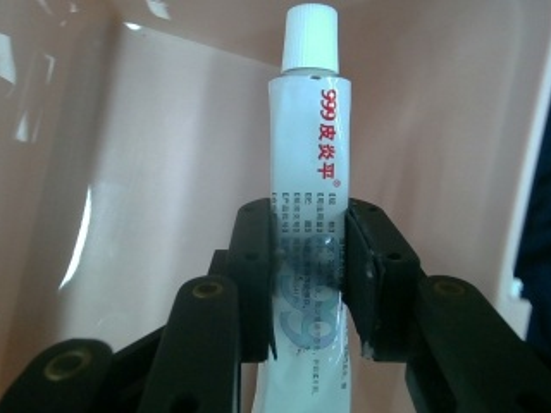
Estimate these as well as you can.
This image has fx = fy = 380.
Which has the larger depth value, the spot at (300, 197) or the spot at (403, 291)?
Looks like the spot at (300, 197).
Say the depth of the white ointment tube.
The camera is 0.098 metres from the white ointment tube.
